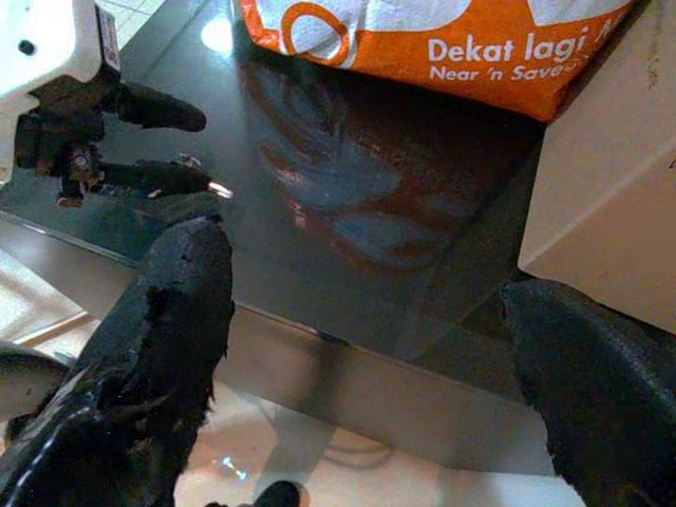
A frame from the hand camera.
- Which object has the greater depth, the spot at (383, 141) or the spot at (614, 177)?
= spot at (383, 141)
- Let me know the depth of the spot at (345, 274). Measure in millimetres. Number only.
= 273
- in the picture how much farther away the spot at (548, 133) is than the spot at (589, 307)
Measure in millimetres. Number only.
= 248
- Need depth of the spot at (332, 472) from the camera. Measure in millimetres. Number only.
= 696
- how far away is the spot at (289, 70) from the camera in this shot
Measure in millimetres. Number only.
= 358
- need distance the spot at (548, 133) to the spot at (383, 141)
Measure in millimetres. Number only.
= 126
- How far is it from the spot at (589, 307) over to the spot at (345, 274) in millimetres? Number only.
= 200
